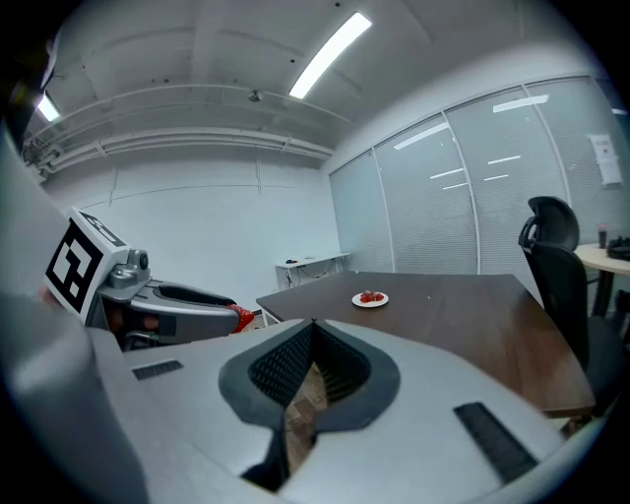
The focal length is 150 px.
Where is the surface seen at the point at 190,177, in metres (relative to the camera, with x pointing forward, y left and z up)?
(1.847, 2.039, 1.147)

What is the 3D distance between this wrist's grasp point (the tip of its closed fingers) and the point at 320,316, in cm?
48.5

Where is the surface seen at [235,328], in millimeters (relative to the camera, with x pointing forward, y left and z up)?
(132, 83, -83)

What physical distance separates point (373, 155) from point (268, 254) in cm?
230.7

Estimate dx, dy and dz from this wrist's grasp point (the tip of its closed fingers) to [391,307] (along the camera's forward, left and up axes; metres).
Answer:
(0.408, -0.295, -0.175)

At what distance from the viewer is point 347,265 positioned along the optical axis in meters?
2.789

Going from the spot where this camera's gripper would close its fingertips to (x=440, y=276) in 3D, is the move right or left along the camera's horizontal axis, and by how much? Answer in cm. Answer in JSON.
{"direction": "right", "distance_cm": 73.0}

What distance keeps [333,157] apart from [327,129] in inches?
23.60

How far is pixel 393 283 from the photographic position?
0.761m

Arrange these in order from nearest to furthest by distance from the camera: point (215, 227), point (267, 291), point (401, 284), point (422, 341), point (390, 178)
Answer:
1. point (422, 341)
2. point (401, 284)
3. point (390, 178)
4. point (215, 227)
5. point (267, 291)

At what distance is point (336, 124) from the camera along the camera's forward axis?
246.8 cm

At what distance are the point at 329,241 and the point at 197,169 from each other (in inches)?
107.54

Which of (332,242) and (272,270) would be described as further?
(332,242)

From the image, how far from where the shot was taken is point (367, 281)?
0.894 m

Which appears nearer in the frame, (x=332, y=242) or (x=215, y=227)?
(x=215, y=227)

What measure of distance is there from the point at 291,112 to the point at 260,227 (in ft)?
7.176

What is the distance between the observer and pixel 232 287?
83.39 inches

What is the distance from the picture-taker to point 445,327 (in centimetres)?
31.7

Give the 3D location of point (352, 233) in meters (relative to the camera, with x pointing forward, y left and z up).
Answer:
(2.584, -0.649, 0.259)

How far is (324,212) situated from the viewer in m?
2.962

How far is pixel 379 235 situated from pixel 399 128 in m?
1.574

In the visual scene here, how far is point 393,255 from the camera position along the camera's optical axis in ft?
6.467

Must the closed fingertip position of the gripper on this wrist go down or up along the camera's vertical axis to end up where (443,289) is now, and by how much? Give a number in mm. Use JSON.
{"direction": "down", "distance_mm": 136}

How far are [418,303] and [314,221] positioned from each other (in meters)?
2.508

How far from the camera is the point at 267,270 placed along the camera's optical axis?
2388 millimetres

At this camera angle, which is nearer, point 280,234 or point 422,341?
point 422,341

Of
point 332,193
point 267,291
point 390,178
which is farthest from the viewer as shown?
point 332,193
